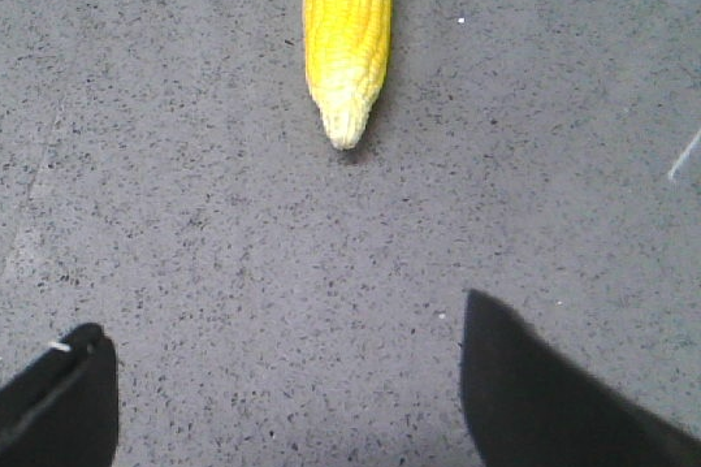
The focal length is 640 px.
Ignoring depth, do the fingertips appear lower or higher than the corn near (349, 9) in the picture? lower
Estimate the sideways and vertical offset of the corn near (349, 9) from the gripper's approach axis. right 0.031 metres / up 0.041 metres
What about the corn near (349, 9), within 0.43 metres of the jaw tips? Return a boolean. true
